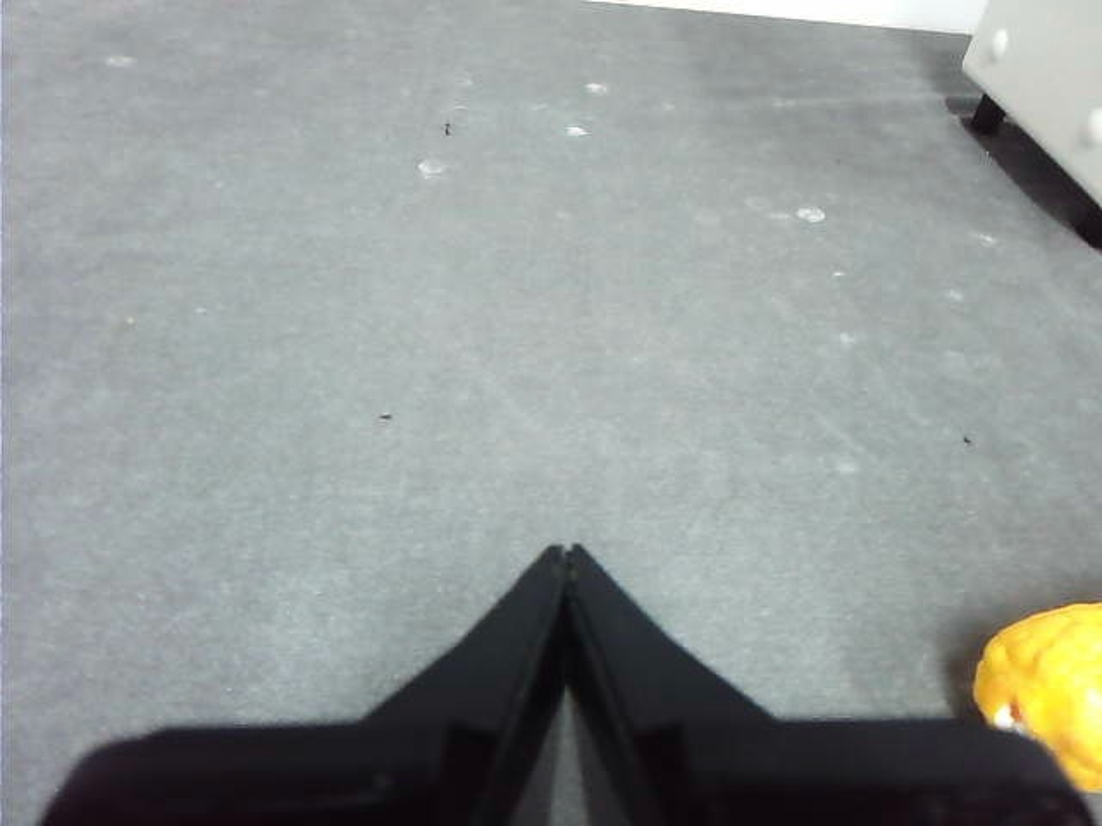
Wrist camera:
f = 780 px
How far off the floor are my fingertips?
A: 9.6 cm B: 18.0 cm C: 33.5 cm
A: 9.6 cm

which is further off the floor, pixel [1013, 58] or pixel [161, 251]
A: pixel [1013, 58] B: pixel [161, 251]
A: pixel [1013, 58]

